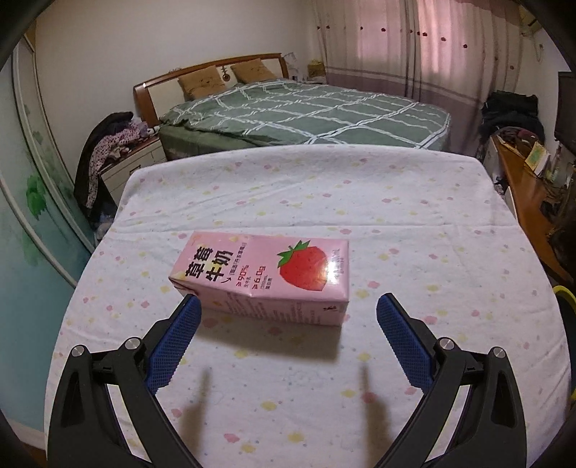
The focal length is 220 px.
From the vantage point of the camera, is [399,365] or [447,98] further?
[447,98]

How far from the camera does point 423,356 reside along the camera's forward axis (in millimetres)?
61

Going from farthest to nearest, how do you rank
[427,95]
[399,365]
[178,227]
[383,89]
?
1. [383,89]
2. [427,95]
3. [178,227]
4. [399,365]

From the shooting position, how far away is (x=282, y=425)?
0.10 meters

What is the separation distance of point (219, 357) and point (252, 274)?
6.8 cm

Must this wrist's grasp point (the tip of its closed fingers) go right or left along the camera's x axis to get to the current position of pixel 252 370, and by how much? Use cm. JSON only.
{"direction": "left", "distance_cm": 2.2}

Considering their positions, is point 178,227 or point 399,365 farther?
point 178,227

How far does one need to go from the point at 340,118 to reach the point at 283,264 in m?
1.18

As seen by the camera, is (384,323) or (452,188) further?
(452,188)

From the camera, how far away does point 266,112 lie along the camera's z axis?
1272 mm

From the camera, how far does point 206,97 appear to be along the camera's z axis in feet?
5.37

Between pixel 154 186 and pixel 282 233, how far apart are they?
0.23m

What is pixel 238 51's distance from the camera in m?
1.87

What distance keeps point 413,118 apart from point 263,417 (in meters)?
1.55

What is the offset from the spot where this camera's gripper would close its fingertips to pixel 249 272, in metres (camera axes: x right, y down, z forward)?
(-0.023, -0.012, 0.010)

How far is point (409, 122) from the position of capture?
1.02 metres

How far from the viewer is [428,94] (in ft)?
6.13

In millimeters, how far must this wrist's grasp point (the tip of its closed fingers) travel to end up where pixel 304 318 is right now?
25

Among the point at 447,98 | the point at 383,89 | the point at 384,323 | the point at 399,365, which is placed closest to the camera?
the point at 384,323

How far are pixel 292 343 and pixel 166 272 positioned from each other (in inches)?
5.42

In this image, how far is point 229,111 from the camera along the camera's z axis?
4.591 feet

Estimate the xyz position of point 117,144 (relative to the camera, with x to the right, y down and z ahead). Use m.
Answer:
(-1.321, -0.729, 1.254)

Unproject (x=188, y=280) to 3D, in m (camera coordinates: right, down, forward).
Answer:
(-0.065, 0.029, 0.137)

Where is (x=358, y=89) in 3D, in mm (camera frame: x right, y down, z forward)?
(1016, -2061, 2468)

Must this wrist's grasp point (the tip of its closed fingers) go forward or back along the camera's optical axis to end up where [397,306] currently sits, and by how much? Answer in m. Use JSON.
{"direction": "back", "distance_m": 0.039}

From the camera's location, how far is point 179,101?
1.69 m

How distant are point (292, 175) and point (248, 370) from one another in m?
0.23
